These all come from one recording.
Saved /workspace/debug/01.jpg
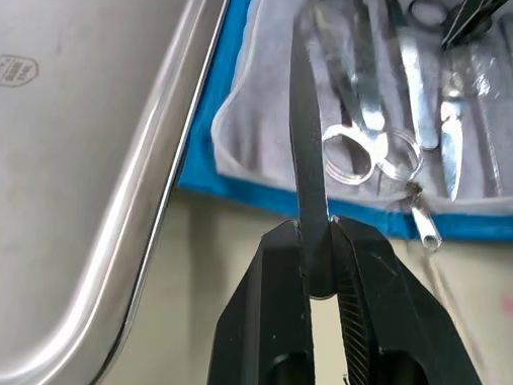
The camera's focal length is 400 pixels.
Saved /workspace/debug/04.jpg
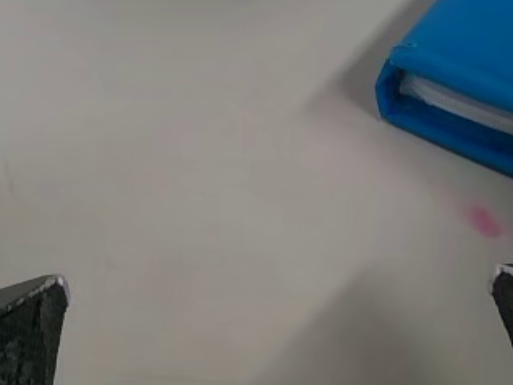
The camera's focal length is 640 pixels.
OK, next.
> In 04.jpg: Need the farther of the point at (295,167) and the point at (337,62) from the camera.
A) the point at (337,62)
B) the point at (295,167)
A)
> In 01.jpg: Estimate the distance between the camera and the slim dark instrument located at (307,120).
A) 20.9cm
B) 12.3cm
B)
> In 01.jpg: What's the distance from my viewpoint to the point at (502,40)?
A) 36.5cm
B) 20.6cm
B)
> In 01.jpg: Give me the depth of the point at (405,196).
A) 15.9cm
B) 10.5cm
A)
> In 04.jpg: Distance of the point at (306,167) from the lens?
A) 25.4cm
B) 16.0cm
B)
